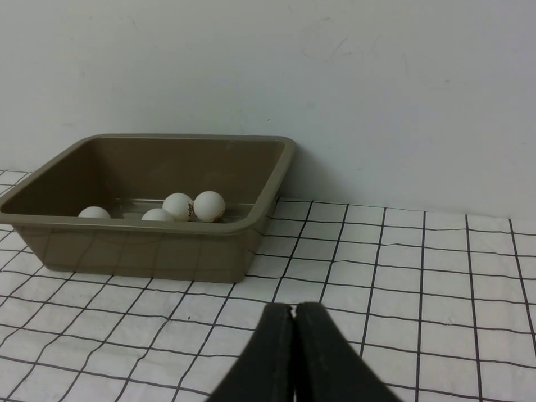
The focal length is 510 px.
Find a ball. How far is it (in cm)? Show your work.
Location: (210, 206)
Edge pixels: (193, 206), (225, 206)
Apparent span = 225 - 193 = 32 px
Real span ≈ 3.9 cm
Distance = focal length × real span / apparent span = 510 × 3.9 / 32 = 62.2 cm
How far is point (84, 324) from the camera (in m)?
0.512
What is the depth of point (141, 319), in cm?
51.2
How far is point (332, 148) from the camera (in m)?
0.643
